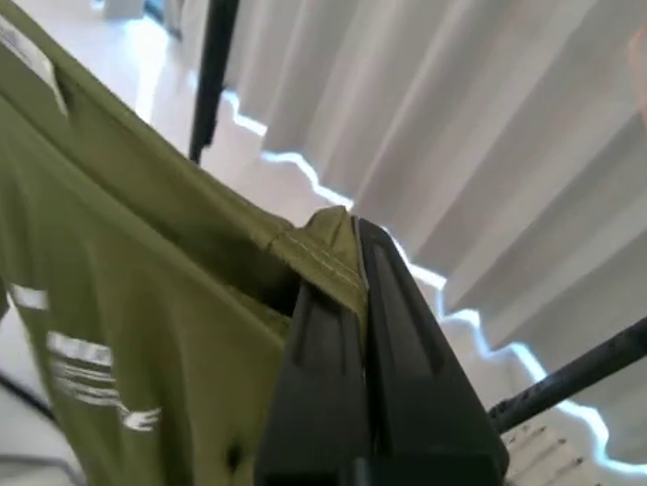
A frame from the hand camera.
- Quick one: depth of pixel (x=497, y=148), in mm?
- Roughly 1174 millimeters
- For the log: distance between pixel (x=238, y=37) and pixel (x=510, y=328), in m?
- Roughly 1.30 meters
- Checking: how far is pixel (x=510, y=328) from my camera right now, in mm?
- Roughly 1335 millimeters
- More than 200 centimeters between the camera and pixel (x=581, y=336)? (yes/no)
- No
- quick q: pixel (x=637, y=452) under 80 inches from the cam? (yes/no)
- Yes
